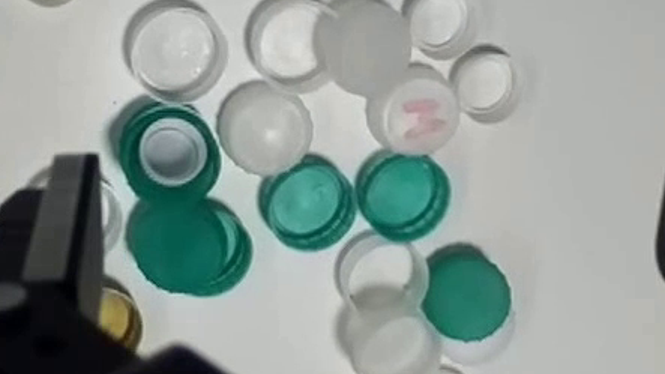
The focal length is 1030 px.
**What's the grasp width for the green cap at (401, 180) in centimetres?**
Around 4.2 centimeters.

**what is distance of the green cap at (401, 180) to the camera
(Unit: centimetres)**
Around 45.8 centimeters.

